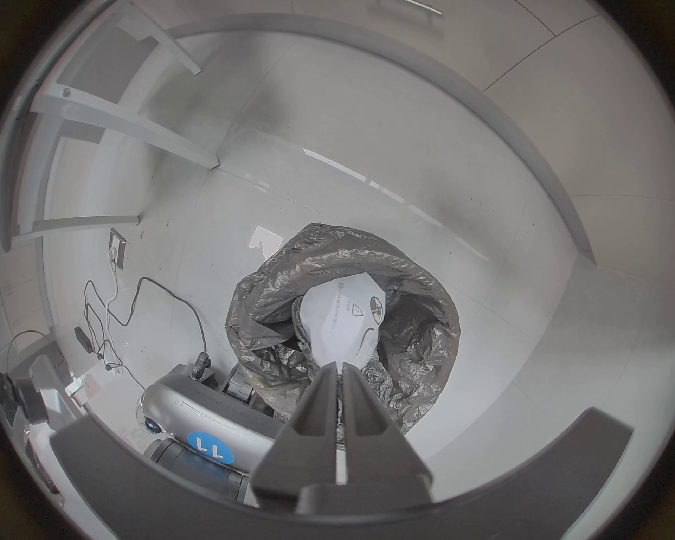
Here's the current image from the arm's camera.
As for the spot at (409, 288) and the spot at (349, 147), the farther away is the spot at (349, 147).
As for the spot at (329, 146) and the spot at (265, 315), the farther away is the spot at (329, 146).
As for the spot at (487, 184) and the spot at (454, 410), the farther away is the spot at (454, 410).
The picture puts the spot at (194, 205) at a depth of 365 millimetres.
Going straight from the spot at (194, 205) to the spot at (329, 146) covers 352 millimetres.
